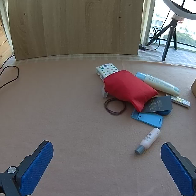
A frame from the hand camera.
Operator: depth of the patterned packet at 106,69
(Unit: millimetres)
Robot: 384 mm.
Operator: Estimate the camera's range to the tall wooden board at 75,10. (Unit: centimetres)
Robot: 39.8 cm.
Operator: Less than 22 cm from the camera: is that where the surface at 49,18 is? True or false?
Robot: False.
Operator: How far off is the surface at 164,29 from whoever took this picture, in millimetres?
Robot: 468 mm.
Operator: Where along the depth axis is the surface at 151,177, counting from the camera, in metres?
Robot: 0.205 m.
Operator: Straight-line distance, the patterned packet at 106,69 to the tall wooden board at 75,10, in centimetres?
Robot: 26.5 cm.
